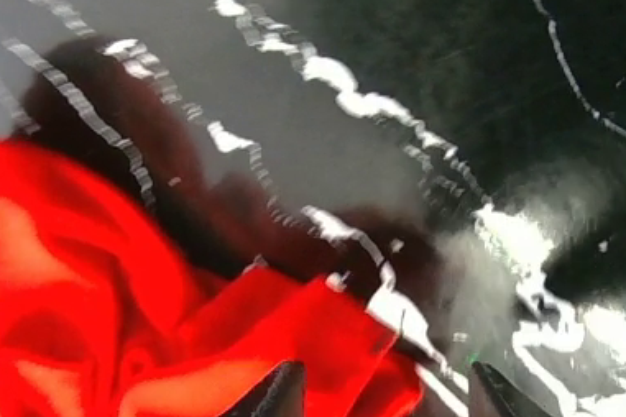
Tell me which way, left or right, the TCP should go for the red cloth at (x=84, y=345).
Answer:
left
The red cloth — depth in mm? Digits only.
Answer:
190
